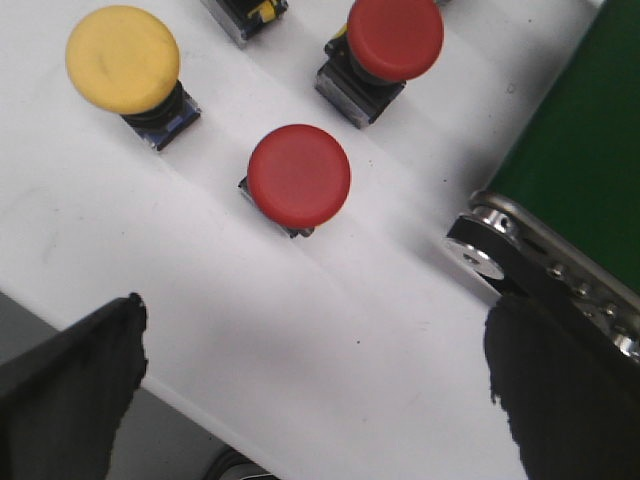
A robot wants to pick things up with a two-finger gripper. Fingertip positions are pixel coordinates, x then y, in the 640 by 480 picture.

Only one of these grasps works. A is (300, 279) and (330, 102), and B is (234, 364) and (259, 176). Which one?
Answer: A

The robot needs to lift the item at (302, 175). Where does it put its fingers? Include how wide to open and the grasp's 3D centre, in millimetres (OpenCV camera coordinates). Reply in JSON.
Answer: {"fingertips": [[232, 142], [351, 228]], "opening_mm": 61, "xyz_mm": [-12, -13, 206]}

